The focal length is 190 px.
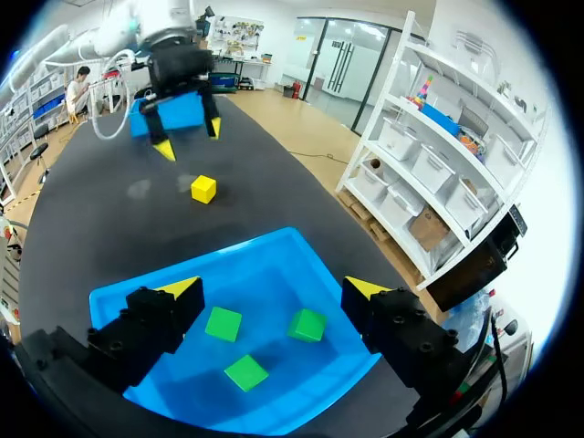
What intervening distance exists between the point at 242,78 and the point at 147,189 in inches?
129.63

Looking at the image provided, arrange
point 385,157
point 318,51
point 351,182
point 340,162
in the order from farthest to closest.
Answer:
1. point 318,51
2. point 340,162
3. point 351,182
4. point 385,157

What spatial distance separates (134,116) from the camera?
1.114ft

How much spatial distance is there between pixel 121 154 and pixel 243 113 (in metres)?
0.411

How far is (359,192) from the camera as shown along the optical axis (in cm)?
123.9

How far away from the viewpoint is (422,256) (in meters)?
0.981

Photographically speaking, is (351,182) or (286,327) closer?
(286,327)

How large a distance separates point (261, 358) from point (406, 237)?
1.208 metres

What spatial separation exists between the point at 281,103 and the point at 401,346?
3.176 metres

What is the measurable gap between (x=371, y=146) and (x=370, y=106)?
6.541ft

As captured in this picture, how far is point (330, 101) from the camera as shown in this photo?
9.028 ft

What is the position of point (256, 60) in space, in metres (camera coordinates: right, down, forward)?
(-0.429, -2.567, 2.439)

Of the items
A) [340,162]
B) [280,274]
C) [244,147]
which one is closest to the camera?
[280,274]

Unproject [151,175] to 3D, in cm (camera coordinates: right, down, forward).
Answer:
(-25.8, -7.7, 31.0)

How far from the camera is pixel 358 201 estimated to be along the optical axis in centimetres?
127.2

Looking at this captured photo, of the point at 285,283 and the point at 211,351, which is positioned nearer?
the point at 211,351

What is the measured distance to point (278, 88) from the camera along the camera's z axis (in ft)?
10.064

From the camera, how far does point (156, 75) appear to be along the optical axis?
167 mm

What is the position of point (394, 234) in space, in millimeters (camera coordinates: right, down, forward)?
(698, 126, 1059)

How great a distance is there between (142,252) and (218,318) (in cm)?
15.1

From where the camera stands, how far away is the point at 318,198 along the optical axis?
0.362m

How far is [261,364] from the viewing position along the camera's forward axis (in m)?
0.159

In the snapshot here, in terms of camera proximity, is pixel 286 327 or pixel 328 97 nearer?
pixel 286 327
